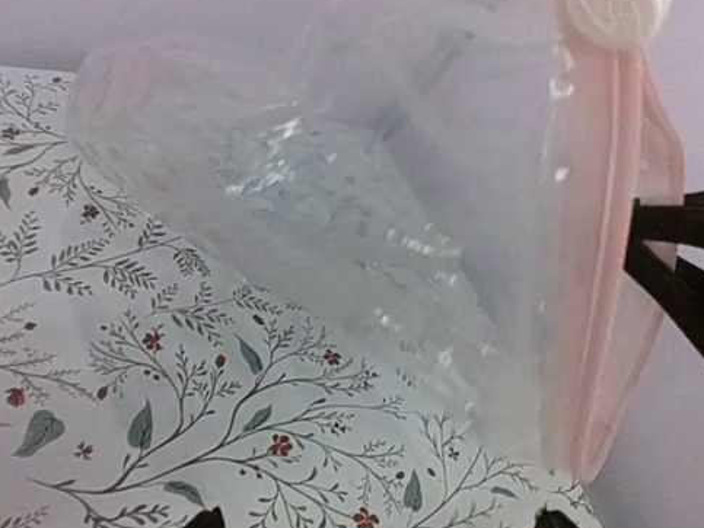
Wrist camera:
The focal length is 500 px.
Point (72,220) lies at roughly 12.5 inches from the camera.
Point (411,499) has a depth from the camera of 12.9 inches.
Looking at point (172,449) and point (532,501), the one further back is point (532,501).
The estimated depth of point (292,363) from the camera is 13.8 inches.
From the viewpoint of this photo, point (128,479) is 9.3 inches away.
